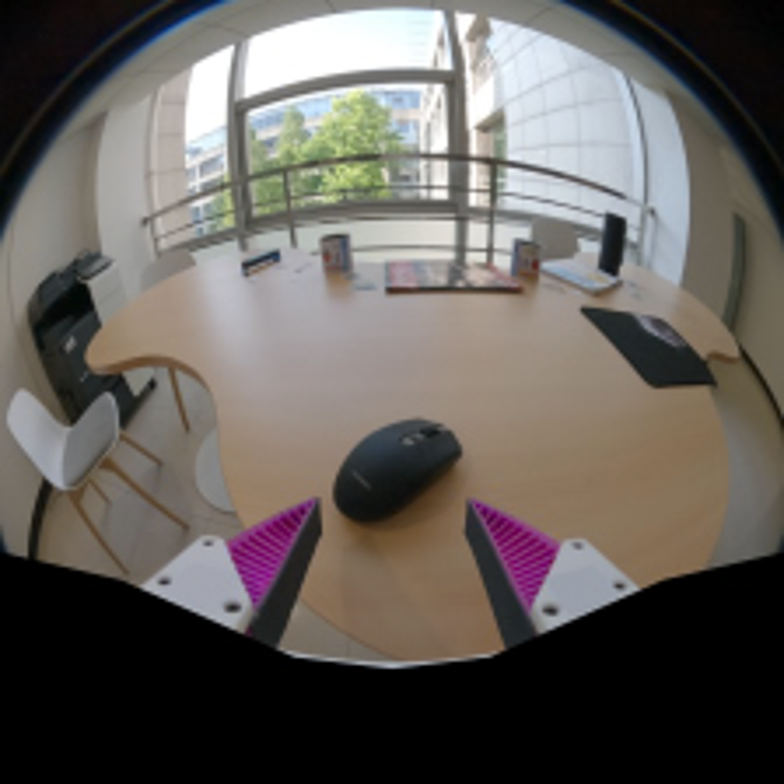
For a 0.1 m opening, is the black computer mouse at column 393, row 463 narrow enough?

yes

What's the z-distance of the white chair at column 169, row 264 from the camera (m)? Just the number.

1.207

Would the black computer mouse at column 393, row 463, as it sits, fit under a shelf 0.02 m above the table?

no

